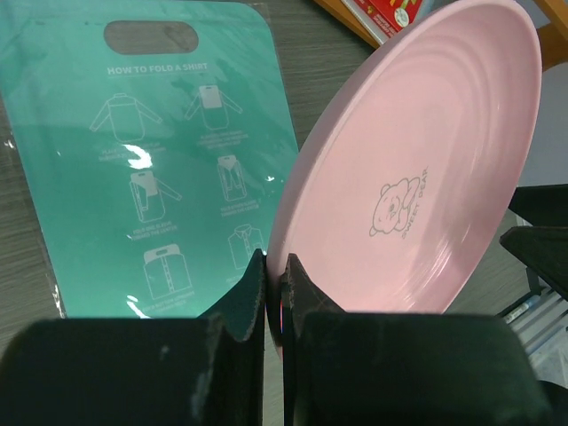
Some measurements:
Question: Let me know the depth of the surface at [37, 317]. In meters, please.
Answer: 0.270 m.

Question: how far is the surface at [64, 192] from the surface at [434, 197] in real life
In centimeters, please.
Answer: 28.1 cm.

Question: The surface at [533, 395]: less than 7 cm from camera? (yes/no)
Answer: Yes.

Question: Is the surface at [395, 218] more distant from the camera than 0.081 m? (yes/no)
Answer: Yes.

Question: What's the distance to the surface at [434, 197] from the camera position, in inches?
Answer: 8.5 in.

